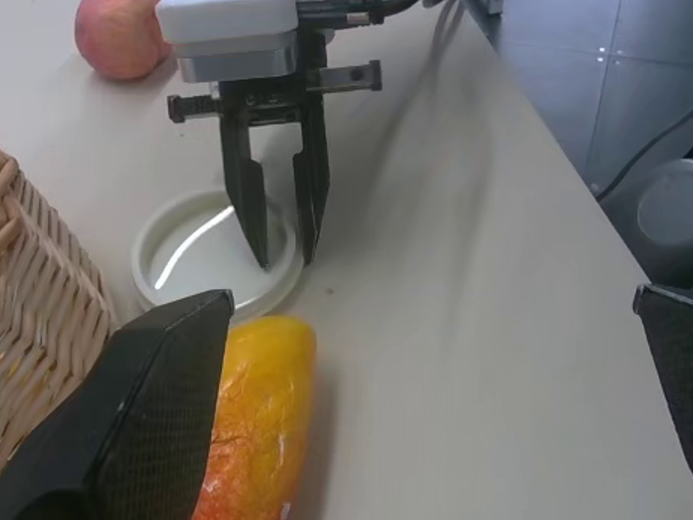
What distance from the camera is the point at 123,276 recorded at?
31.4 cm

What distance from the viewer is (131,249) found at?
326mm

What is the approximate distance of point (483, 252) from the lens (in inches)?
11.58

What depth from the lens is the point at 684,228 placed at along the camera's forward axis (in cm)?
41.0

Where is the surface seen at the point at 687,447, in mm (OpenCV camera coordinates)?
(51, 28, 85)

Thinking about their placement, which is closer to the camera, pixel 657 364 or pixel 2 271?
pixel 657 364

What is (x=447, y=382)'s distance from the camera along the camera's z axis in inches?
9.94

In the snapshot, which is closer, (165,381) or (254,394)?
(165,381)

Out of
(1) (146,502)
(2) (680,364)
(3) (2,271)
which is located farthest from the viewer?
(3) (2,271)

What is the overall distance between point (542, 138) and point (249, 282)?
186mm

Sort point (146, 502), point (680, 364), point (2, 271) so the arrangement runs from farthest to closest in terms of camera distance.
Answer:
1. point (2, 271)
2. point (680, 364)
3. point (146, 502)

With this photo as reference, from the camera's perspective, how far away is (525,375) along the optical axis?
250 mm

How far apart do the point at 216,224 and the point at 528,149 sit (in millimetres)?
181

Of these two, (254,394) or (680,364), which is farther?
(254,394)

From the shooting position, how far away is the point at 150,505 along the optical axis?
68 millimetres

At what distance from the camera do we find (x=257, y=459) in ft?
0.664

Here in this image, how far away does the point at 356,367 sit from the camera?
0.263 metres

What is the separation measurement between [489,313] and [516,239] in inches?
1.91

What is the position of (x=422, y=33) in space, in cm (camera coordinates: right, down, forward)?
(5.3, -15.9, 41.1)

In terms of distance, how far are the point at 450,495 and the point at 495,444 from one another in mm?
27

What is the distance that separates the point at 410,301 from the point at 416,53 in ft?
0.656

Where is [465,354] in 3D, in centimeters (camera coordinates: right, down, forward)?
(5.3, 4.2, 26.0)

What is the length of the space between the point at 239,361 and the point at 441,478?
9.1 centimetres
